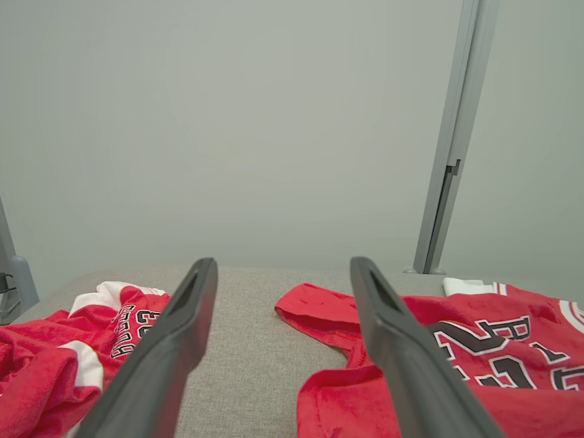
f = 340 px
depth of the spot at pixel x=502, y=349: 28.9 centimetres
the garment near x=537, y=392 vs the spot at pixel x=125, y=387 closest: the spot at pixel x=125, y=387
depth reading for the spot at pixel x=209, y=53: 62.9 centimetres
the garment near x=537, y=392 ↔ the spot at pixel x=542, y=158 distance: 63.7 centimetres
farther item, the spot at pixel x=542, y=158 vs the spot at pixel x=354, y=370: the spot at pixel x=542, y=158
